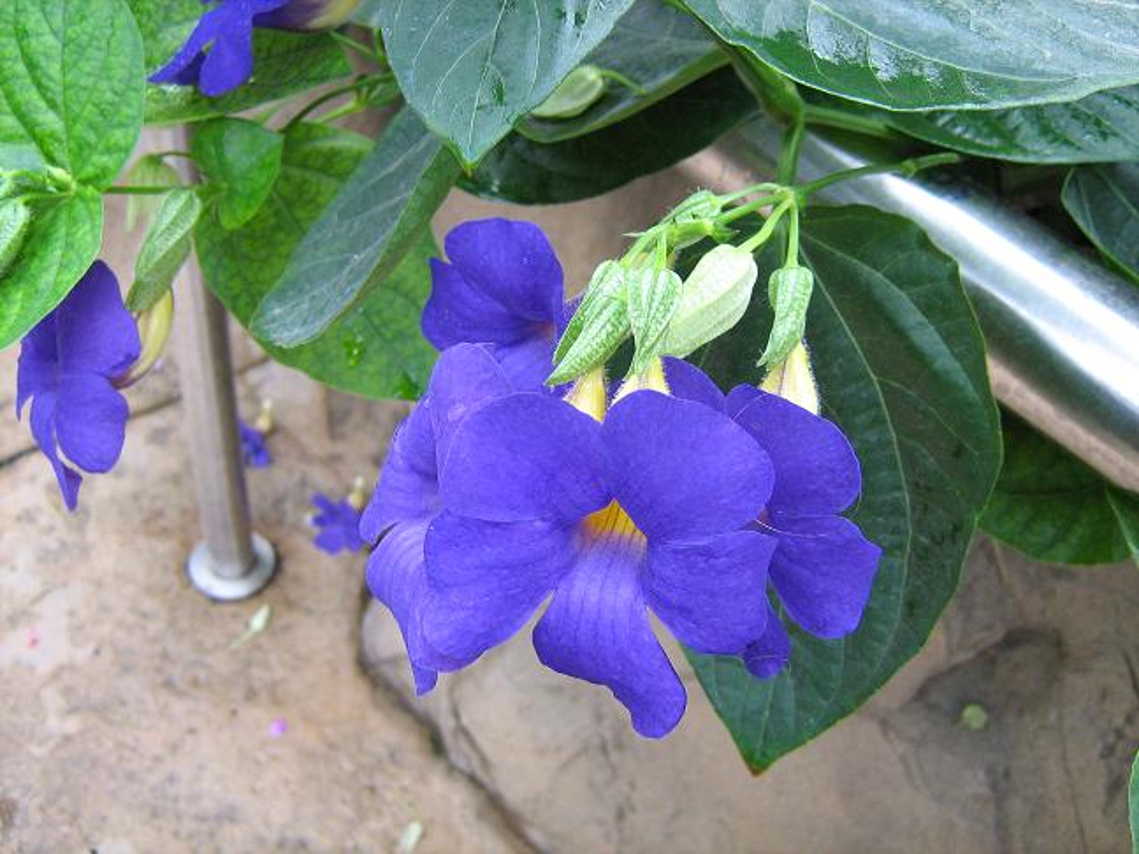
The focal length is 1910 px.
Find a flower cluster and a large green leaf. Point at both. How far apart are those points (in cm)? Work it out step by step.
Flower cluster: at (600, 501), depth: about 39.6 cm
Large green leaf: at (897, 445), depth: about 49.9 cm
Gap in the image plane: about 8.0 cm
Depth gap = 49.9 - 39.6 = 10.3 cm
Distance = sqrt(gap in the image plane^2 + depth gap^2) = sqrt(8.0^2 + 10.3^2) = 13.0 cm
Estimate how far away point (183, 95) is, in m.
0.555
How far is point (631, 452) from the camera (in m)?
0.384
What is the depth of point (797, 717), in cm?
50.0
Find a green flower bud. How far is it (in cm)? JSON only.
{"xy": [594, 325], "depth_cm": 40.8}
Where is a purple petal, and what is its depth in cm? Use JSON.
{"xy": [612, 638], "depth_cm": 39.4}
